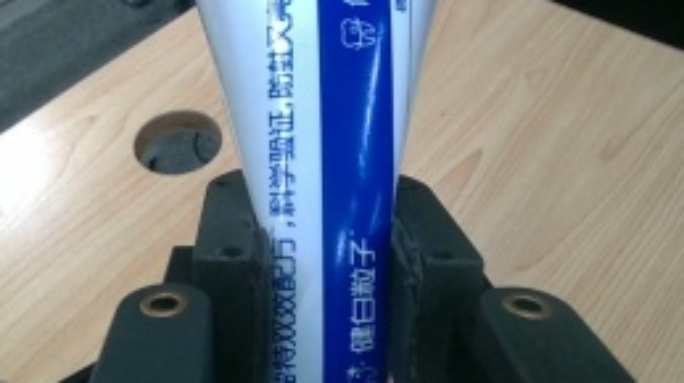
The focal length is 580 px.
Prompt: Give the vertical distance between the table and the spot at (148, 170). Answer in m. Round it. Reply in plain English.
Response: Its height is 0.00 m.

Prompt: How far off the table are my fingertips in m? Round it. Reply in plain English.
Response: The drop is 0.14 m.

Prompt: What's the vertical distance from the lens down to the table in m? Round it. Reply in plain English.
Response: The camera is at 0.23 m.

